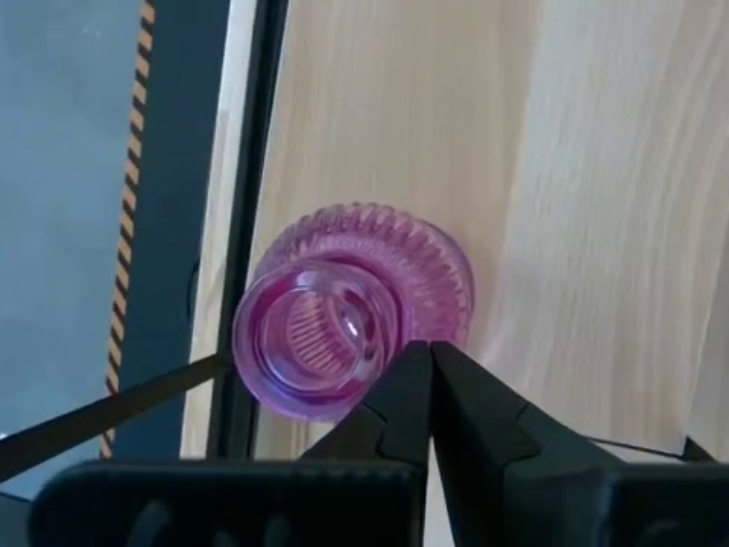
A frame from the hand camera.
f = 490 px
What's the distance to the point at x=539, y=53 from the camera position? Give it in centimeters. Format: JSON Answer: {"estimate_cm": 19.9}
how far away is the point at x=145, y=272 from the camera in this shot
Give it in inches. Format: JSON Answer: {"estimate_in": 48.5}
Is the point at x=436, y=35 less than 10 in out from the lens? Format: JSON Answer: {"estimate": true}
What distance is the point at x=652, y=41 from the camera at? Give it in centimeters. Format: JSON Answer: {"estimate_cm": 19.1}
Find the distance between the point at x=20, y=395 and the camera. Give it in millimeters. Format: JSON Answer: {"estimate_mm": 1314}
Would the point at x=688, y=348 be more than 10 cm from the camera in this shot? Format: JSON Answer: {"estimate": true}
